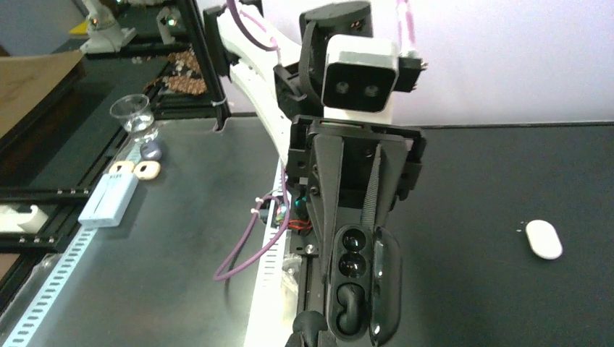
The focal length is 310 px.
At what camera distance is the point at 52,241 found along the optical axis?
1.866ft

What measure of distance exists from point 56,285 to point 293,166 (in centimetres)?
54.3

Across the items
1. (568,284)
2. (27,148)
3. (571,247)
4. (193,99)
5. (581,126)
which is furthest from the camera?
(27,148)

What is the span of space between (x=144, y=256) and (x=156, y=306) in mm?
104

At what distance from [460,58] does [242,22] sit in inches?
18.44

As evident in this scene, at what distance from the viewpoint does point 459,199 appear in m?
0.578

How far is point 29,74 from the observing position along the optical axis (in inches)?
93.34

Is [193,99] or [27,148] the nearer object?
[193,99]

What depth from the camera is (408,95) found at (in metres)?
0.720

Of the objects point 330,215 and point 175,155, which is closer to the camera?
point 330,215

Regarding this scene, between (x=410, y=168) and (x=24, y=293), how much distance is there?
0.660 m

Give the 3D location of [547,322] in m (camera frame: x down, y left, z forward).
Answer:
(0.203, -0.336, 0.427)

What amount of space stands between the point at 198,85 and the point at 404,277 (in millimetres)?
768

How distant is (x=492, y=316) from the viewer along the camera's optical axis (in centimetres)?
43.8

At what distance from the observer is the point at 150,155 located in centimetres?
71.0

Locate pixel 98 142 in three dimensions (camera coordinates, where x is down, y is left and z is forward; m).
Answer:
(-0.084, 0.530, 0.802)

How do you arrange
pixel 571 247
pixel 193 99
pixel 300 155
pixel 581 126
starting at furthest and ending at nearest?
pixel 193 99, pixel 581 126, pixel 571 247, pixel 300 155

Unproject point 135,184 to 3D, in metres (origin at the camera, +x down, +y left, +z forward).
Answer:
(0.022, 0.361, 0.670)

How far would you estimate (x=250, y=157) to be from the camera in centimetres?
70.5

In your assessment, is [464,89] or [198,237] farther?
[464,89]

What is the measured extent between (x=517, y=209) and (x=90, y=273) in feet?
2.493

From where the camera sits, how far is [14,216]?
63.3cm

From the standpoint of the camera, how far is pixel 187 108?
0.870 m
